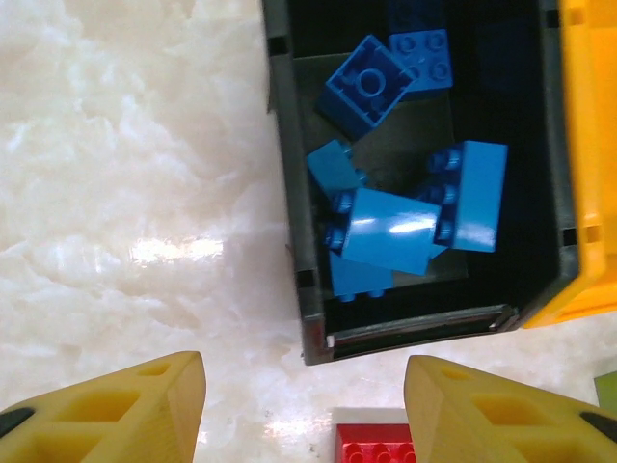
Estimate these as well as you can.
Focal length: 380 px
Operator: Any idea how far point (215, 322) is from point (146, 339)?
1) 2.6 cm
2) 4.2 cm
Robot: 2) 4.2 cm
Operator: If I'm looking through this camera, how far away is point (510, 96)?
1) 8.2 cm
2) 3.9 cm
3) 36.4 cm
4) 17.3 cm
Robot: 4) 17.3 cm
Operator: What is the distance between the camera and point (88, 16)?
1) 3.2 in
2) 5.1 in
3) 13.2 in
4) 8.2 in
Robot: 4) 8.2 in
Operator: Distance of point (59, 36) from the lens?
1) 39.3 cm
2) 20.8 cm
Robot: 2) 20.8 cm
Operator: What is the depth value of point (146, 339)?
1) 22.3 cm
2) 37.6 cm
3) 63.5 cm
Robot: 1) 22.3 cm
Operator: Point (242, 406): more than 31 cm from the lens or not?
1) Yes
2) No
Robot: 2) No
